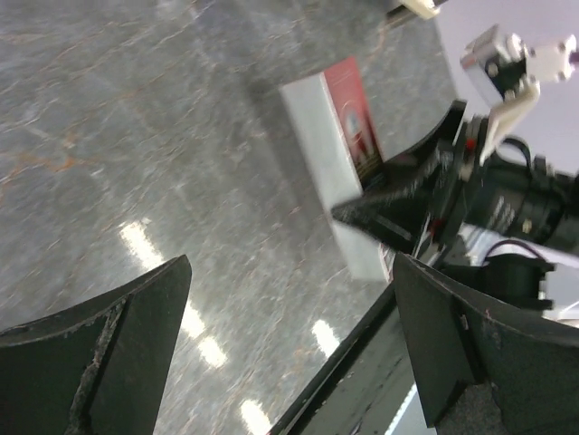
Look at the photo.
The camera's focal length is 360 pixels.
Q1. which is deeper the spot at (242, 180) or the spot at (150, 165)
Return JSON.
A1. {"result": "spot at (242, 180)"}

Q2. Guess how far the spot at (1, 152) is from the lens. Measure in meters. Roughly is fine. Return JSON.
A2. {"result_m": 0.22}

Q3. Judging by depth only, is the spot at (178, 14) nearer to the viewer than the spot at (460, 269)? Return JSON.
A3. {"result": true}

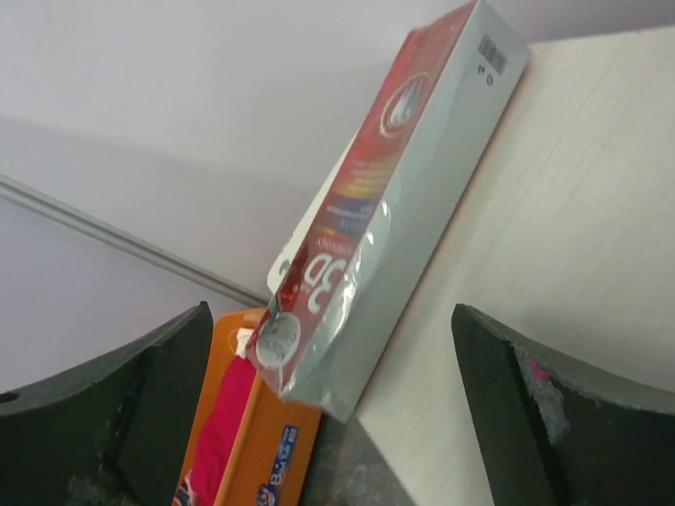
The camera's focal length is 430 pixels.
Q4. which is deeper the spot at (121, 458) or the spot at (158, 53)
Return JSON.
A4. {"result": "spot at (158, 53)"}

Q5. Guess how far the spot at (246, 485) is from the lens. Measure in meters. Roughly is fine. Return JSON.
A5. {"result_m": 0.61}

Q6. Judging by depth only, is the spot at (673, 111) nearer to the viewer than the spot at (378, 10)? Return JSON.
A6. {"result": true}

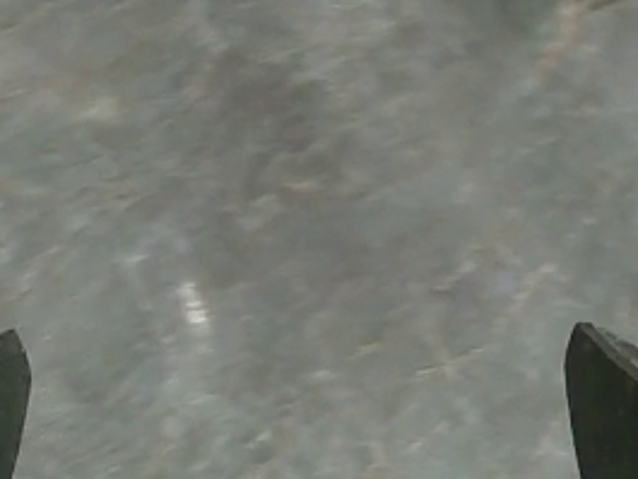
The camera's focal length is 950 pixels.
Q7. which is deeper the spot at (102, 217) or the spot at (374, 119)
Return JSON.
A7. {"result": "spot at (374, 119)"}

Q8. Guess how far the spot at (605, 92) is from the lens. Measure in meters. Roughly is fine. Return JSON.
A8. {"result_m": 0.64}

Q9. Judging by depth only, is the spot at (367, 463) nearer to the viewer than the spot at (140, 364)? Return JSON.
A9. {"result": false}

